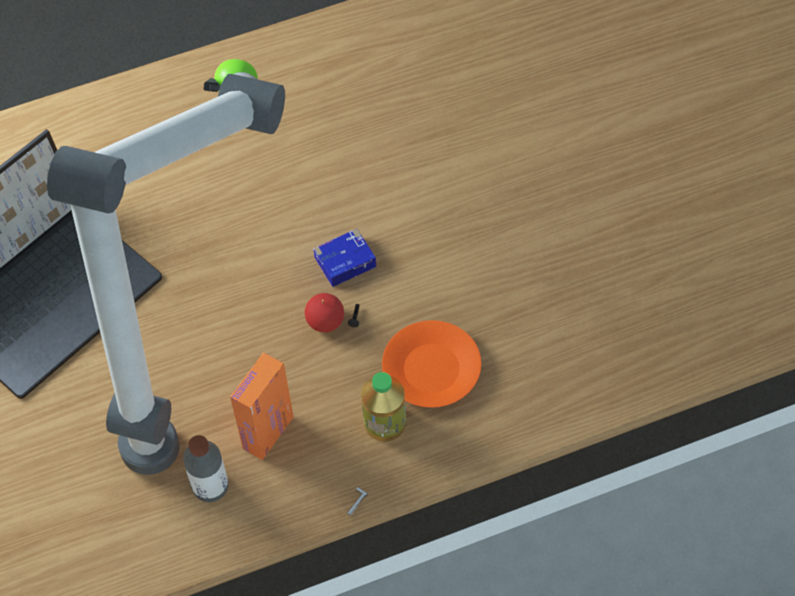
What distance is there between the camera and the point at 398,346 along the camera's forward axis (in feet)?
9.13

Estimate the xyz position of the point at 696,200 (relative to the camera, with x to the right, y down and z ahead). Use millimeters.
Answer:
(516, -168, 2931)

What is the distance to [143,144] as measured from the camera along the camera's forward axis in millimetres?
2220

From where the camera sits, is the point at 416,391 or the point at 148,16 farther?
the point at 148,16

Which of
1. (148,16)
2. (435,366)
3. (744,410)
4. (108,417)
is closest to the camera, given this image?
(108,417)

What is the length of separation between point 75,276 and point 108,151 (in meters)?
0.72

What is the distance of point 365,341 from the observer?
9.204ft

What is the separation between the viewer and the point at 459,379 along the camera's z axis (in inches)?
108.51

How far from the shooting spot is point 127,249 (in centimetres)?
289.8

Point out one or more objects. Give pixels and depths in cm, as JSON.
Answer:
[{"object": "box", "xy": [344, 257], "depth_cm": 285.5}, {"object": "laptop", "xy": [45, 274], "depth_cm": 287.6}]

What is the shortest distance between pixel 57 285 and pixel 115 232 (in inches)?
25.89

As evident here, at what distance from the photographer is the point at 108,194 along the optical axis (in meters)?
2.15

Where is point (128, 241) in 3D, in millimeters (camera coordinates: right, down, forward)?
(-462, -97, 2921)

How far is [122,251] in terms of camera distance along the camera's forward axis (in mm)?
2284

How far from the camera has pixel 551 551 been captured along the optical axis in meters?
2.12

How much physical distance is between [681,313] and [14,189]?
1.12m

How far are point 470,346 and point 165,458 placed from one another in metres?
0.53
